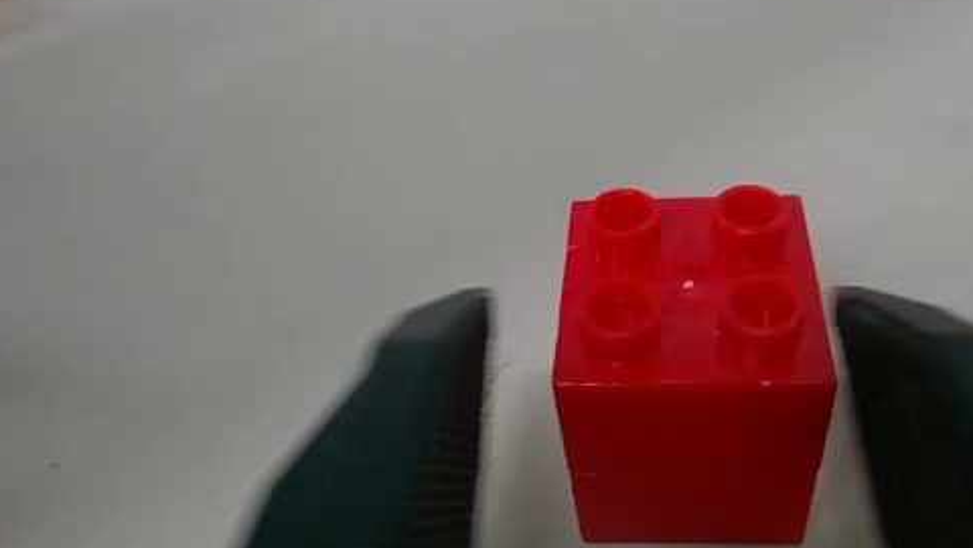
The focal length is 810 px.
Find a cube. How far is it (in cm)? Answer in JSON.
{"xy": [692, 360], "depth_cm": 8.9}
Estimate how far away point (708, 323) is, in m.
0.09
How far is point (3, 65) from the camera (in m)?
0.23
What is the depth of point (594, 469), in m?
0.10
